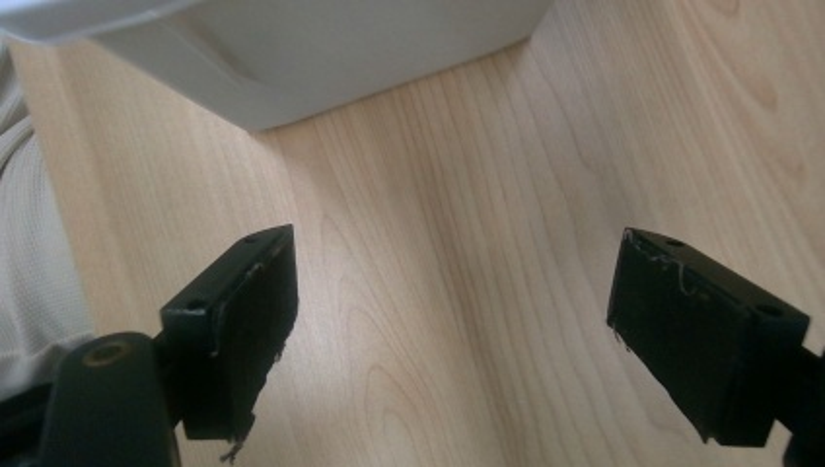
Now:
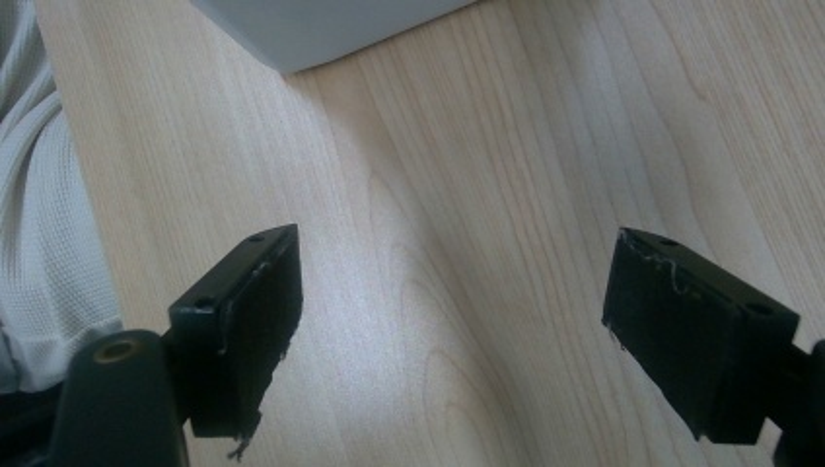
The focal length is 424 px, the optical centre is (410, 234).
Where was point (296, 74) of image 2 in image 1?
[261, 132]
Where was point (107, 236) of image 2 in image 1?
[84, 266]
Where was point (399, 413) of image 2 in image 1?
[345, 418]
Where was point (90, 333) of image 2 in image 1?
[55, 349]
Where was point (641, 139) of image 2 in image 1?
[541, 197]
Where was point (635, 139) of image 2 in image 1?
[536, 196]
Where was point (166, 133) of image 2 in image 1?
[140, 175]
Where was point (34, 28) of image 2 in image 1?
[0, 59]
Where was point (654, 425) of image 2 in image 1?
[546, 422]
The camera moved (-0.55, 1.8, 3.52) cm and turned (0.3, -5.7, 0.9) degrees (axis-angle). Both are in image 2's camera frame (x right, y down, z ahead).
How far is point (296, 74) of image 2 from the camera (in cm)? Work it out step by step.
In image 1: (261, 132)
Lens distortion: small
Corrected for the turn = (261, 132) rotated by (-0.3, 5.7, -0.9) degrees = (306, 139)
Disparity in y = 139 − 74 = 65 px
Pixels from centre = 139 − 234 = -95 px
Depth = (focal length × move down − pixels from centre × move ahead) / disparity = (424 × 1.8 − (-95) × 3.52) / 65 = (763.2 − (-334.4)) / 65 = 1097.6 / 65 = 16.9 cm
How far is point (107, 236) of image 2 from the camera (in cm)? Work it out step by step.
In image 1: (84, 266)
Lens distortion: small
Corrected for the turn = (84, 266) rotated by (-0.3, 5.7, -0.9) degrees = (147, 270)
Disparity in x = 147 − 107 = 40 px
Pixels from centre = 147 − 410 = -263 px
Depth = (focal length × move right − pixels from centre × move ahead) / disparity = (424 × (-0.55) − (-263) × 3.52) / 40 = (-233.2 − (-925.76)) / 40 = 692.56 / 40 = 17.3 cm
